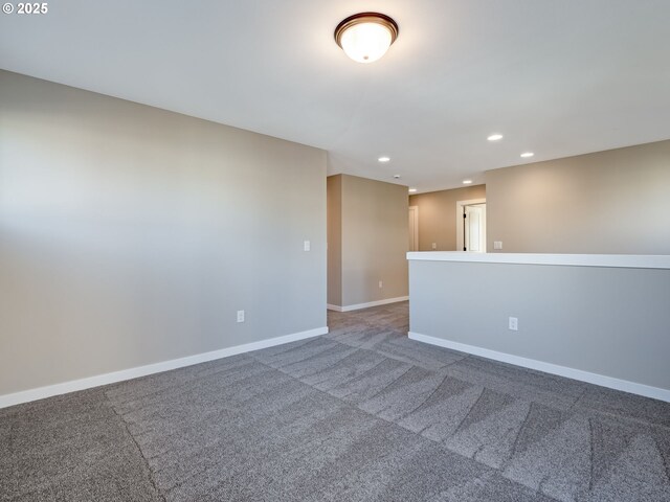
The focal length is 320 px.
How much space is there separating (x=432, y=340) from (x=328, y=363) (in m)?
1.43

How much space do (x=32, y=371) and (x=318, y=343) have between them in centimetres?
258

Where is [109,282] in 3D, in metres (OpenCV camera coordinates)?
(-1.96, 0.28, 2.81)

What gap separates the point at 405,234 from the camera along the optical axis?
699 centimetres

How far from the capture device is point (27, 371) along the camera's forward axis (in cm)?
249

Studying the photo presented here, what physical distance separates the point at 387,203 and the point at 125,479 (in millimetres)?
5818

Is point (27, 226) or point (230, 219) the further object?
point (230, 219)

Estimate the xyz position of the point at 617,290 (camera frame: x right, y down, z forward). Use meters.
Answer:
(2.39, 0.33, 2.74)

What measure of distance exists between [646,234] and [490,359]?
9.10 ft

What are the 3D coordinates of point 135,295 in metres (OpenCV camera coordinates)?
(-1.81, 0.40, 2.93)

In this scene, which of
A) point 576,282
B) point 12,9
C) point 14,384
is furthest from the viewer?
point 576,282

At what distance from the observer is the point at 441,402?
245cm

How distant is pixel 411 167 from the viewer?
536cm

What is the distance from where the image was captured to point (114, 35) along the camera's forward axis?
202 cm

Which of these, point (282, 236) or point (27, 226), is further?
point (282, 236)

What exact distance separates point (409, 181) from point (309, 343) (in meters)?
4.01

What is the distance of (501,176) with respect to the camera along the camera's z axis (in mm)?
5332

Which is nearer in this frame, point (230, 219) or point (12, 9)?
point (12, 9)

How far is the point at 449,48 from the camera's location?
215 cm

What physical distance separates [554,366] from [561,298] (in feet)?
2.11

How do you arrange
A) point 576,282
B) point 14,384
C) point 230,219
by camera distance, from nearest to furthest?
1. point 14,384
2. point 576,282
3. point 230,219

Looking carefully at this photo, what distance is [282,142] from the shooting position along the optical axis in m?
3.96

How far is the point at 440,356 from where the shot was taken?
11.5 feet
